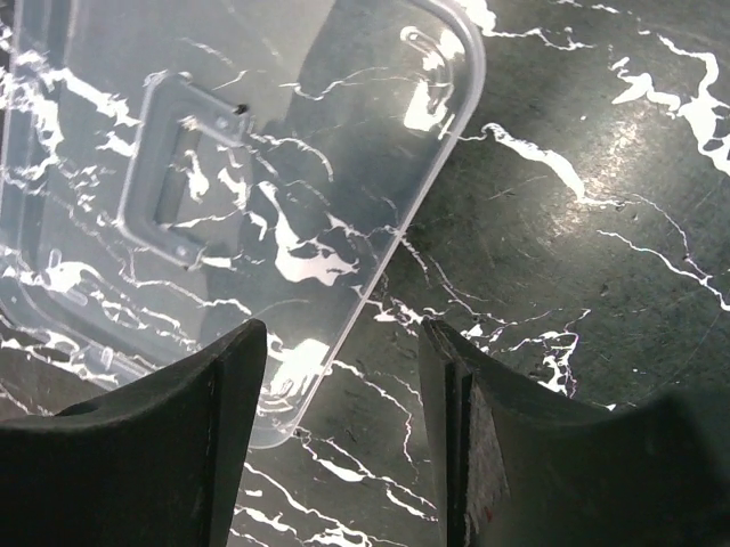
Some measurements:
From where the picture was taken, pixel (x=294, y=152) is about 7.6 in away.
From where the picture was taken, pixel (x=257, y=215) is about 8.2 in away.
From where the picture was taken, pixel (x=411, y=487) is about 10.0 in away.
From where the picture was taken, pixel (x=457, y=80) is about 6.8 in away.
From where the picture was taken, pixel (x=154, y=121) is about 7.9 in away.
From where the picture was taken, pixel (x=156, y=381) is about 3.6 in away.
Judging by eye, pixel (x=261, y=344) is 5.6 in from the camera.
A straight line from pixel (x=156, y=381) to pixel (x=457, y=80) would be 5.9 in long.
